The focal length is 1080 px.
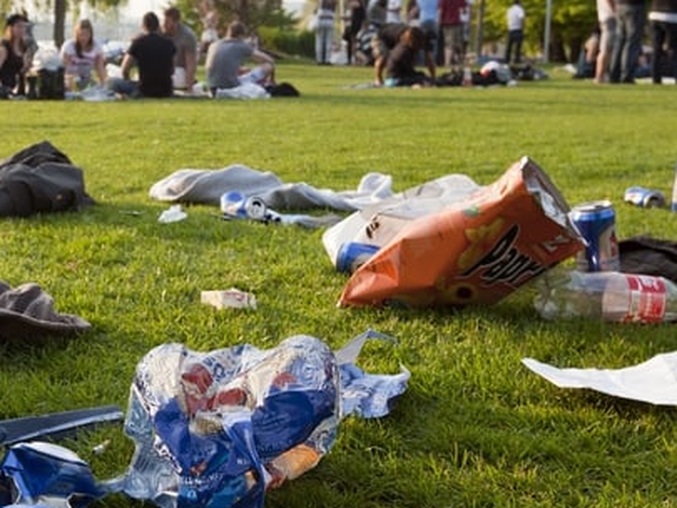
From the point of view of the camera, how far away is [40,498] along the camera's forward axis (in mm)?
1985

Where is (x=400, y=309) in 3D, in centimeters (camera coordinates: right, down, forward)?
(20, 19, 370)

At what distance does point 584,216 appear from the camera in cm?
393

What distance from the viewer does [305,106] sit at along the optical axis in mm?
13657

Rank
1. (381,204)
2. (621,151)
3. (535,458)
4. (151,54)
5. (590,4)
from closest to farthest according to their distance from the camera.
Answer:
(535,458), (381,204), (621,151), (151,54), (590,4)

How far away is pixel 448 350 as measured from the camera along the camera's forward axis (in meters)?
3.25

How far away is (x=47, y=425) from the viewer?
7.61 feet

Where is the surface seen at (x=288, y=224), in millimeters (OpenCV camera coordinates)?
(-248, -140, 5269)

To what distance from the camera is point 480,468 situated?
7.89 ft

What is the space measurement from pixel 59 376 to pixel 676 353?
5.62 ft

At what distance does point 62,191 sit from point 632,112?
815cm

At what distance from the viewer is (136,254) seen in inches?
177

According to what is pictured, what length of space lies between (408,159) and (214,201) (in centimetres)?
229

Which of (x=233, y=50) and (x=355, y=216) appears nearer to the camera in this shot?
(x=355, y=216)

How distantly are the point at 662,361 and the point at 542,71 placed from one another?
22481mm

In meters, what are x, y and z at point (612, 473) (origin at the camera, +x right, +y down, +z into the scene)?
(0.59, 0.48, 2.41)

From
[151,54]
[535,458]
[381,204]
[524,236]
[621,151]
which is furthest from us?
[151,54]

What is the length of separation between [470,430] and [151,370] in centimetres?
79

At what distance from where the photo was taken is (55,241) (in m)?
4.72

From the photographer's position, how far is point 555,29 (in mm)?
32690

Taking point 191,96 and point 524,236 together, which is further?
point 191,96

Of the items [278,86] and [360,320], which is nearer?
[360,320]

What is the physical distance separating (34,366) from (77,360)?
127 millimetres
